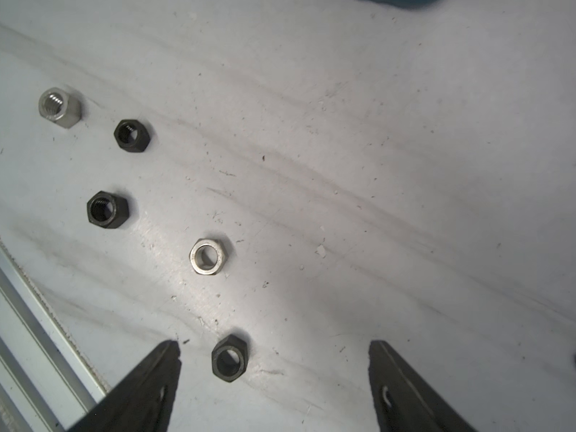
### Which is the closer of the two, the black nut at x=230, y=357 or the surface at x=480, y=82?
black nut at x=230, y=357

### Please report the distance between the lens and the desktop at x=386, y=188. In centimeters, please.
18.4

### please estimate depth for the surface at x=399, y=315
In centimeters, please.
17.7

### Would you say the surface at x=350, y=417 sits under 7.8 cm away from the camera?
no

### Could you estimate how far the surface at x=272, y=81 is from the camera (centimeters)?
18.9

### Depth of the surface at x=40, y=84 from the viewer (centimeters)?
18.4

